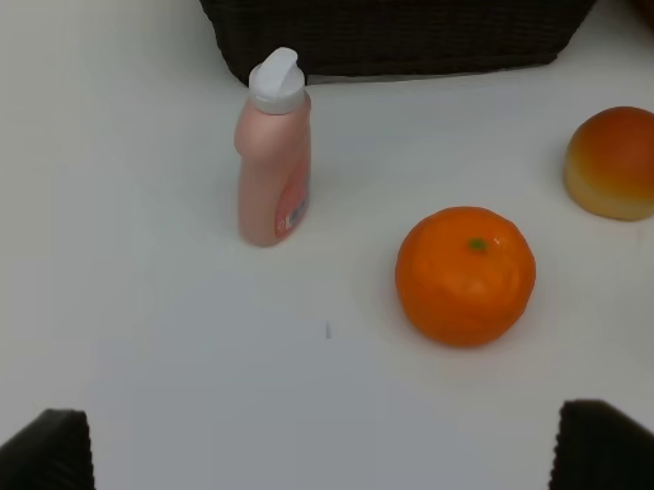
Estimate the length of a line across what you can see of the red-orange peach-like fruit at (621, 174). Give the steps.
Physical size ≈ 6.6 cm
Endpoints: (612, 218), (636, 108)
Size in the image = √((636 - 612)² + (218 - 108)²) = 113 px
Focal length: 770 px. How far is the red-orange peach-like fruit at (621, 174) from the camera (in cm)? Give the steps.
Distance = focal length × physical size / size in the image = 770 × 6.6 / 113 = 45.0 cm
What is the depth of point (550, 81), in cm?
53.9
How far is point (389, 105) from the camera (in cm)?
52.2
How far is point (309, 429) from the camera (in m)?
0.385
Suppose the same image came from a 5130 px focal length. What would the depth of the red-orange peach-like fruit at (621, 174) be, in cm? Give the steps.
Distance = focal length × physical size / size in the image = 5130 × 6.6 / 113 = 299.6 cm
